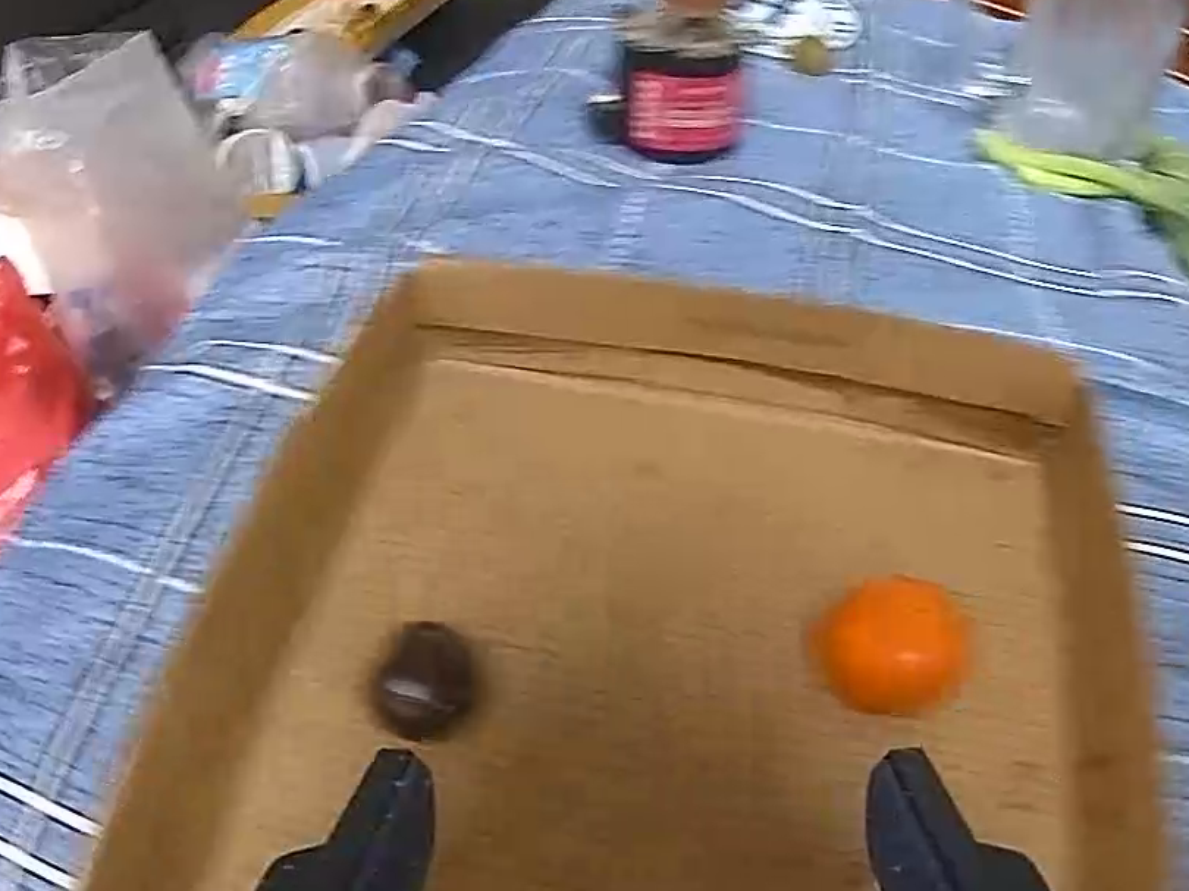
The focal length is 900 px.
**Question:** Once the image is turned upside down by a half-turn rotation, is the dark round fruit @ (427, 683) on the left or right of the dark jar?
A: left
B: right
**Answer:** B

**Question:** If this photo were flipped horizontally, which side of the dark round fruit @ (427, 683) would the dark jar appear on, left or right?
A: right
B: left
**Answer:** B

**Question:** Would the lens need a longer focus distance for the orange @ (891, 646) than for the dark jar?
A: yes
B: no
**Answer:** B

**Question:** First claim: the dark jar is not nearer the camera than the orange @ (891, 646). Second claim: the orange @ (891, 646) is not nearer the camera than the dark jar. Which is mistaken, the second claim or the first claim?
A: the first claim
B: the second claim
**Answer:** B

